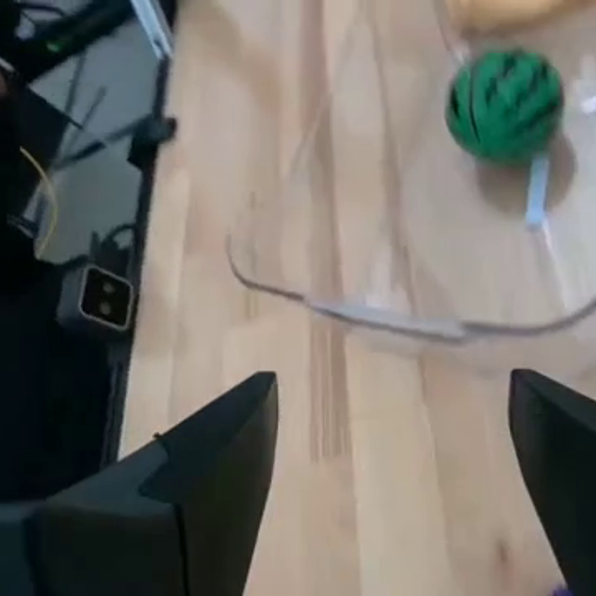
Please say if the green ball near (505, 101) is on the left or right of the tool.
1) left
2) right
2) right

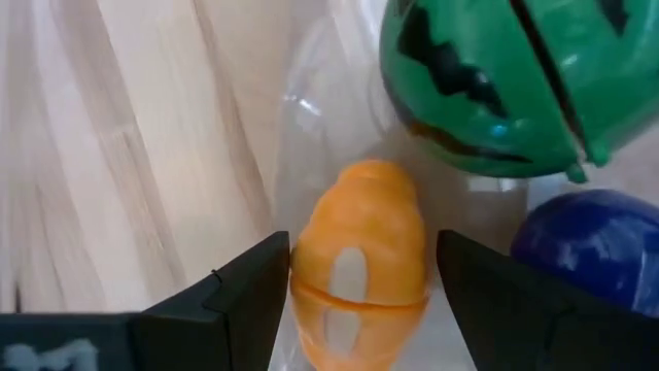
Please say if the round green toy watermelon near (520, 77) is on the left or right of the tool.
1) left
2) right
2) right

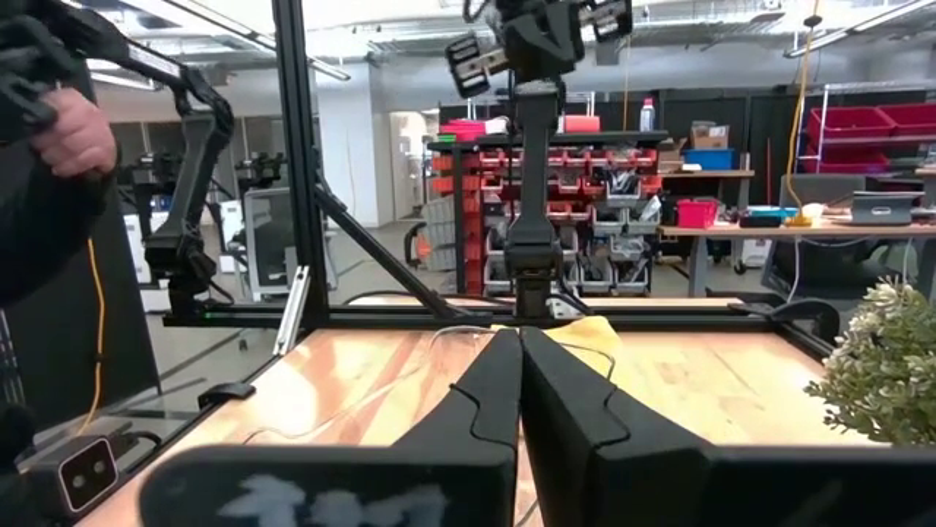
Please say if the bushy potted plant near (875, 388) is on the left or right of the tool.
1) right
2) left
1) right

